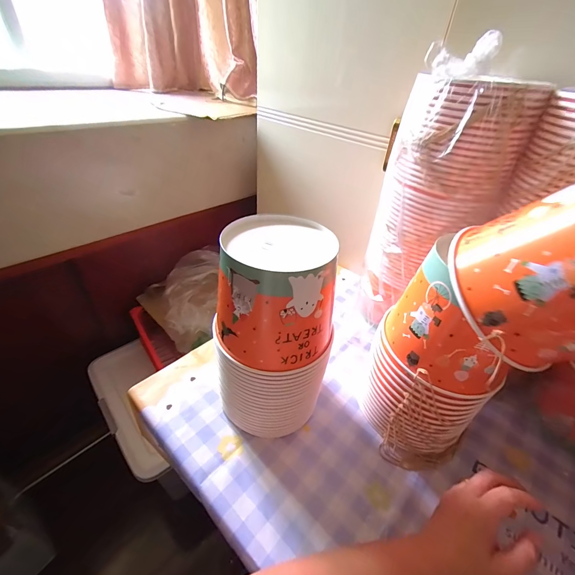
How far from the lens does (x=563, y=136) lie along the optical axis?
12.95 inches

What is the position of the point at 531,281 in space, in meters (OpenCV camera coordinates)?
(0.198, -0.005, 0.241)

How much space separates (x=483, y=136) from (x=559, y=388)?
395 millimetres

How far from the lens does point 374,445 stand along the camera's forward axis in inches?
17.62

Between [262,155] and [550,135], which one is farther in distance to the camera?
[262,155]

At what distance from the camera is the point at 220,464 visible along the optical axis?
1.325 feet

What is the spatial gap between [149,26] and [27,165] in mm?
1063

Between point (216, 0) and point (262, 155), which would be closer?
point (262, 155)

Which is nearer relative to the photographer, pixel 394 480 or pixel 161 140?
pixel 394 480

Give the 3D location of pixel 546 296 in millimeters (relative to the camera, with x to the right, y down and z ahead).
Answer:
(204, 7, 235)

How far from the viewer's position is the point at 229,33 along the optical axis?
3.402 ft

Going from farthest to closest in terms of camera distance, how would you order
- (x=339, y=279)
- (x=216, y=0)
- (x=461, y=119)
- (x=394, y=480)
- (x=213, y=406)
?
1. (x=216, y=0)
2. (x=339, y=279)
3. (x=213, y=406)
4. (x=394, y=480)
5. (x=461, y=119)

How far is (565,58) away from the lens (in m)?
0.48

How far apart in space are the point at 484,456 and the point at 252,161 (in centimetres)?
104.8

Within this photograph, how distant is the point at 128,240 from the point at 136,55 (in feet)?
3.60

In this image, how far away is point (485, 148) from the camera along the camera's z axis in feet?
1.19

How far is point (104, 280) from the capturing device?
0.86 m

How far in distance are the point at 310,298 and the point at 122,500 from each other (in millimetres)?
1053

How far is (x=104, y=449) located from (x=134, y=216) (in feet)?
2.53

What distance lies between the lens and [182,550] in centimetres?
91.5

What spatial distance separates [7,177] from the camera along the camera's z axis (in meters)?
0.55

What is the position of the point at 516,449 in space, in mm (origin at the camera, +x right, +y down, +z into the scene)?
(352, 249, 458)

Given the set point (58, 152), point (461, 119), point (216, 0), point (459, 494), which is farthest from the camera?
point (216, 0)
